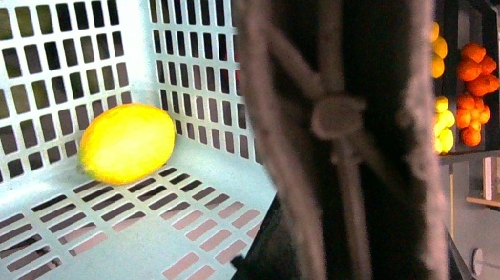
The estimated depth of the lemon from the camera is 29.9 cm.
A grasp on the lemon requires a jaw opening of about 7.5 cm.
